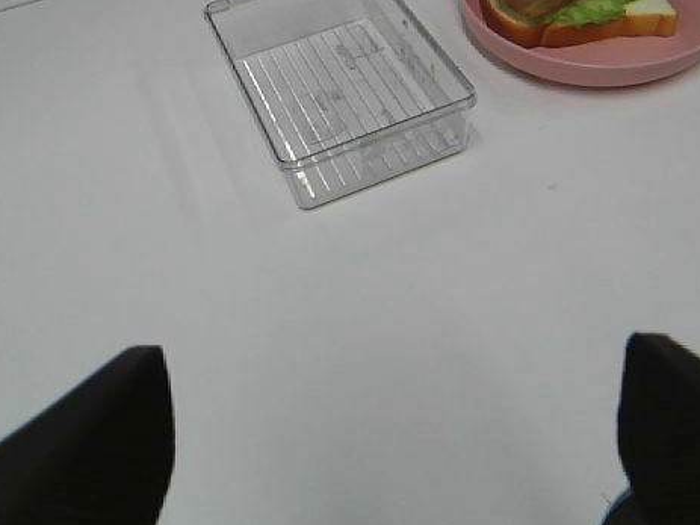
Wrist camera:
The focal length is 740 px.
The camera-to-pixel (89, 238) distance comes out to 486 mm.
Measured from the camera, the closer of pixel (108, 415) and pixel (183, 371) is pixel (108, 415).
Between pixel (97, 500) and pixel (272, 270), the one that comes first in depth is pixel (97, 500).
